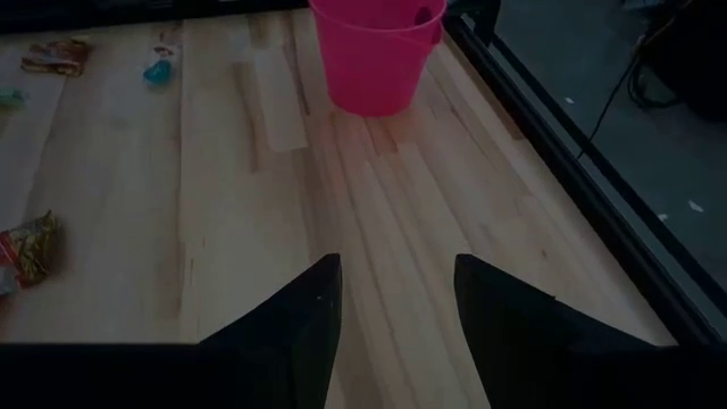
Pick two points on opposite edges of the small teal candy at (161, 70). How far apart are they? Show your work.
True size ≈ 3.9 cm
Endpoints: (149, 83), (170, 62)
Size in pixels = sqrt((170 - 149)^2 + (83 - 62)^2) = 30 px
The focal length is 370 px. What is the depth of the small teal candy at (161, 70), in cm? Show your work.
Depth = focal length * true size / size in pixels = 370 * 3.9 / 30 = 48.1 cm
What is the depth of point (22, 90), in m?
0.439
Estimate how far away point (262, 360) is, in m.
0.047
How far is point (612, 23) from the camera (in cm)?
239.1
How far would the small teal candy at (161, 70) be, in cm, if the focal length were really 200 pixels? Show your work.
Depth = focal length * true size / size in pixels = 200 * 3.9 / 30 = 26.0 cm
